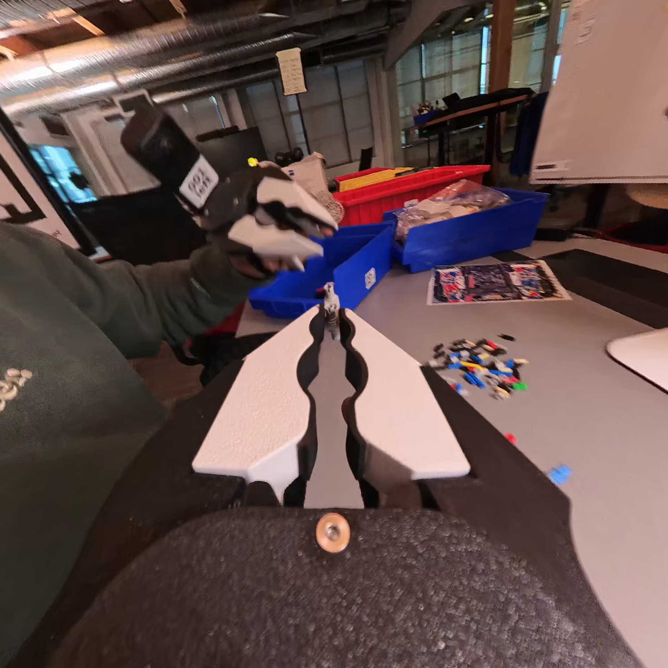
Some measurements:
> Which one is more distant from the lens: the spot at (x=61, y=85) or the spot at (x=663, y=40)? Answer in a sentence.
Of the spot at (x=61, y=85) and the spot at (x=663, y=40), the one with the larger depth is the spot at (x=61, y=85).
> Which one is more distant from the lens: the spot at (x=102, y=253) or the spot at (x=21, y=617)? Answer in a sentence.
Of the spot at (x=102, y=253) and the spot at (x=21, y=617), the one with the larger depth is the spot at (x=102, y=253).
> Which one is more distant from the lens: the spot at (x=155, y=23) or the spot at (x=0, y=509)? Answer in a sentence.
Of the spot at (x=155, y=23) and the spot at (x=0, y=509), the one with the larger depth is the spot at (x=155, y=23).
